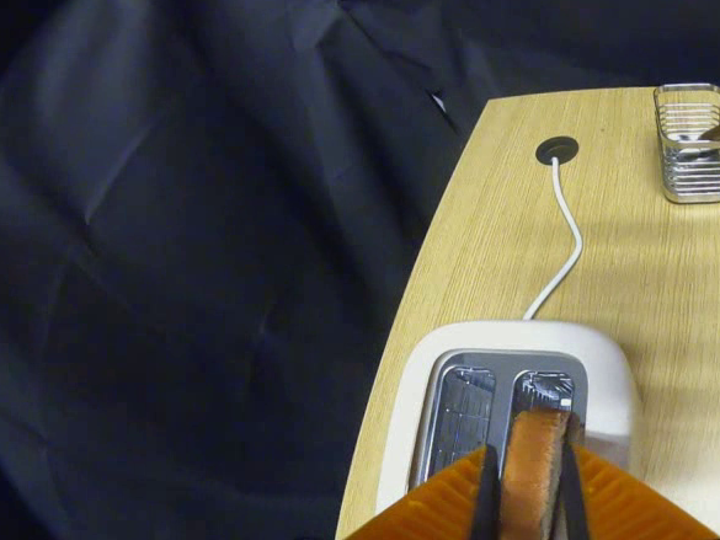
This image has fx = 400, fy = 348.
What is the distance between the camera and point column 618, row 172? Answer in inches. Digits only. 14.4
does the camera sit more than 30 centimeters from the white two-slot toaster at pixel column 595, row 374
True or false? false
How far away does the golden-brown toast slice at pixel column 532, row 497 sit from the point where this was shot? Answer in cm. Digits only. 10.1
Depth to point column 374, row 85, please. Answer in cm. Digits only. 72.0
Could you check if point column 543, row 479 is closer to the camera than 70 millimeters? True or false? false
